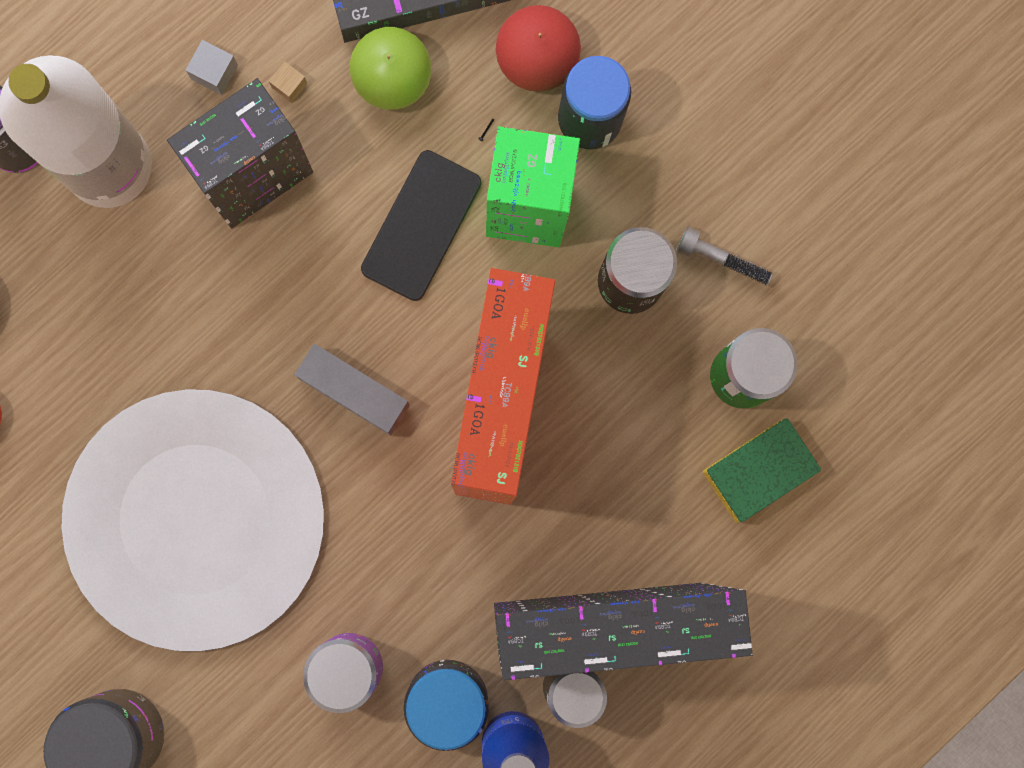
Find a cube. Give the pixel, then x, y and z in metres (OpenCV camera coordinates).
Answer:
(288, 82), at (-0.221, -0.297, 1.713)

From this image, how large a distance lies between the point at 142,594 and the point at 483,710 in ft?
1.172

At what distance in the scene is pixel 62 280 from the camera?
1.716 meters

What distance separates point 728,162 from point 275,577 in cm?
60.8

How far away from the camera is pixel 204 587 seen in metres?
1.687

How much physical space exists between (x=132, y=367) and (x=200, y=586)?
0.740ft

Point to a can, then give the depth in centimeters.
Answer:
[637,270], 160.5 centimeters

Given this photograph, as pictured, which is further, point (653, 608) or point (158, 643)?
point (158, 643)

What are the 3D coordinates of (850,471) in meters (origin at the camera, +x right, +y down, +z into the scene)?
(0.334, 0.086, 1.714)

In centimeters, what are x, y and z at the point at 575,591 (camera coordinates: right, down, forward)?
(6.2, 20.3, 169.8)

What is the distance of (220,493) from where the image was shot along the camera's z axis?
66.77 inches

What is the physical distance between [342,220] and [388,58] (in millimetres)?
170

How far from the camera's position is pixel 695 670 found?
1.693 meters

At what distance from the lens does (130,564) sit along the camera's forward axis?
1.687 meters

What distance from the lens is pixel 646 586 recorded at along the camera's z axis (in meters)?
1.700

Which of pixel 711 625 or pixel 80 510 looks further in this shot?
pixel 80 510

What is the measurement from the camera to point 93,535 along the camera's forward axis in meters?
1.683

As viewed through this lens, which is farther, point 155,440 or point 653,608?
point 155,440

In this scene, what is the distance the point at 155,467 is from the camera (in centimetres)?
169.7
